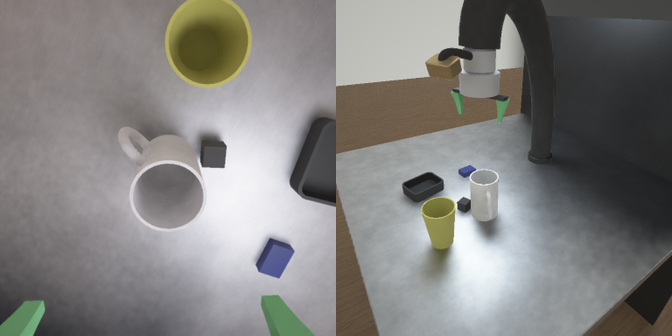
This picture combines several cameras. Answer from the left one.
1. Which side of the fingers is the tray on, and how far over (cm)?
21.4 centimeters to the right
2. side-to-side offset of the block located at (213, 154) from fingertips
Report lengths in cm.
5.3 centimeters to the right
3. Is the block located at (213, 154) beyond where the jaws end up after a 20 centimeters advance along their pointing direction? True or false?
true
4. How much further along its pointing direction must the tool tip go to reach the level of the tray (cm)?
27.0 centimeters
